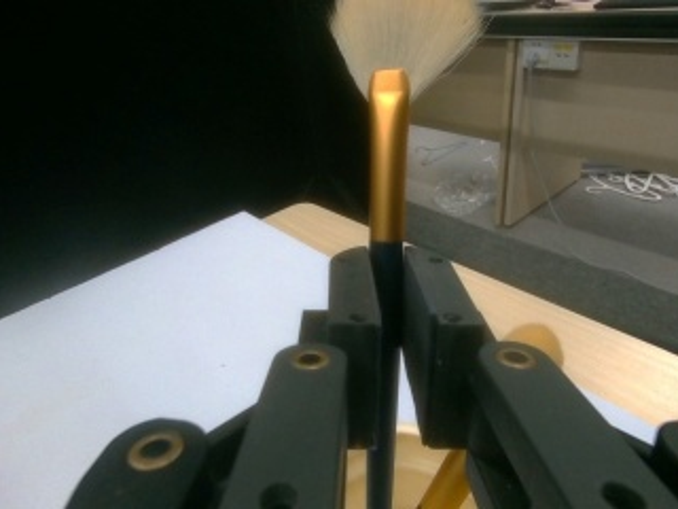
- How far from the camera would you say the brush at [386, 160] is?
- 0.09 m
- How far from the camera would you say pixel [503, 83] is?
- 1.64 m
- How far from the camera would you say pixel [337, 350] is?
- 0.07 m
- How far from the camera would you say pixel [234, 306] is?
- 0.45 m
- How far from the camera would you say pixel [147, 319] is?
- 0.45 m
